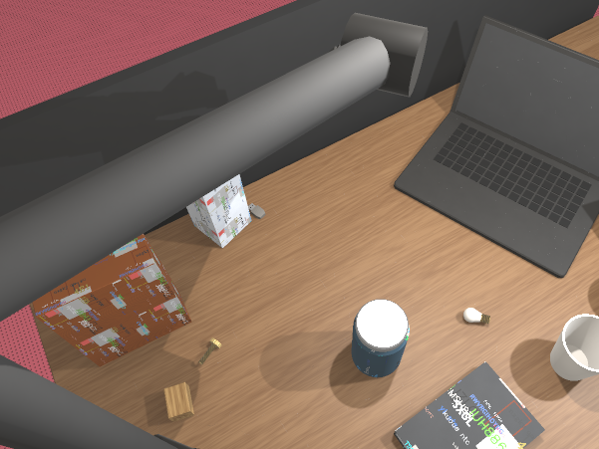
- Work out how far the block at pixel column 178, row 401 is from the camera's viewpoint.
a) 153.8 centimetres
b) 79.2 centimetres
c) 298.7 centimetres
d) 40.8 centimetres
- b)
- Quick one: depth of the spot at column 124, row 171?
a) 19.6 centimetres
b) 29.4 centimetres
c) 13.1 centimetres
d) 44.1 centimetres
- b)
- Tell me how far into the scene the cup at pixel column 587, row 348 sits, measured from the camera.
a) 80.2 centimetres
b) 51.3 centimetres
- a)
- Say the depth of the book at pixel column 470, row 425.
a) 75.2 centimetres
b) 46.0 centimetres
c) 122.9 centimetres
d) 28.1 centimetres
- a)
- the spot at column 536, row 420 further from lens than the spot at column 181, row 292
a) No
b) Yes
- a)
- What's the camera depth reading for the spot at column 136, row 376?
a) 84.4 centimetres
b) 171.9 centimetres
c) 41.4 centimetres
- a)
